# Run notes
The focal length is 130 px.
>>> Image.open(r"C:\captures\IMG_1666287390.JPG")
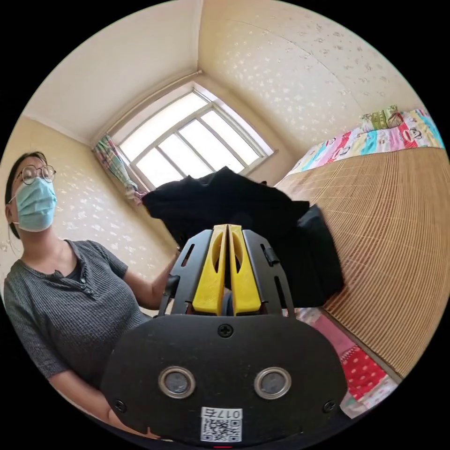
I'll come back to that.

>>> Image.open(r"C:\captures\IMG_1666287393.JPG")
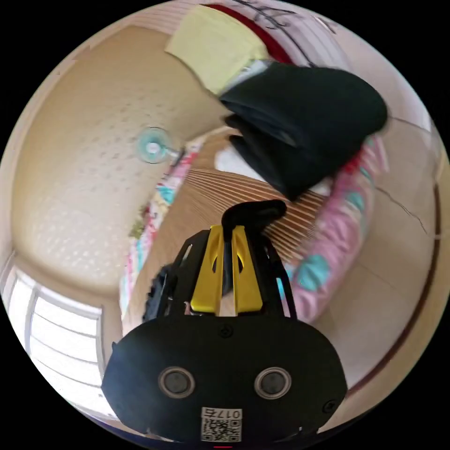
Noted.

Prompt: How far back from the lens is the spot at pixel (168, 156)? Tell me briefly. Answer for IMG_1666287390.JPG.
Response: It's 1.84m away.

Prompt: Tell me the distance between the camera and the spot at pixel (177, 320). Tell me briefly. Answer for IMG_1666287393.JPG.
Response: I'd estimate 0.05m.

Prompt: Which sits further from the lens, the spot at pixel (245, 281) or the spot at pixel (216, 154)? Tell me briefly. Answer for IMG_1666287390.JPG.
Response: The farther one is the spot at pixel (216, 154).

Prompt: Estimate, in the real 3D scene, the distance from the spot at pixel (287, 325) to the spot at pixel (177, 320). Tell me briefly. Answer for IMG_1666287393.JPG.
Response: About 0.05m.

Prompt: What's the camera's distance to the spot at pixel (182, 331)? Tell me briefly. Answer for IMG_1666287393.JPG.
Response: I'd say 0.04m.

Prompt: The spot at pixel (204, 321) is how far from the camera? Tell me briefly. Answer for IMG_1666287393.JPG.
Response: Looks like 0.05m.

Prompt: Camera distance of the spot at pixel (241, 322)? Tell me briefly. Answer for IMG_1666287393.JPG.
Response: Maybe 0.05m.

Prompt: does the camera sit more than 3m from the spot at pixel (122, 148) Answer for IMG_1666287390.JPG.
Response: Nope

